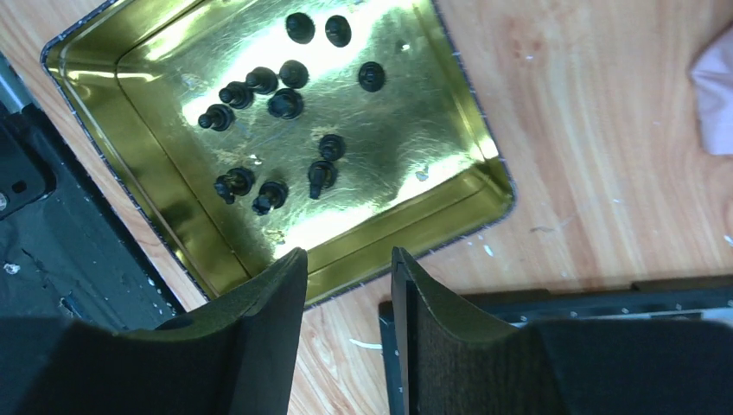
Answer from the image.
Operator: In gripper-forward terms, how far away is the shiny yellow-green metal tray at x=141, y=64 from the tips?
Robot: 115 mm
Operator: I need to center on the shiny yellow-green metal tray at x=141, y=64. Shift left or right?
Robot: Left
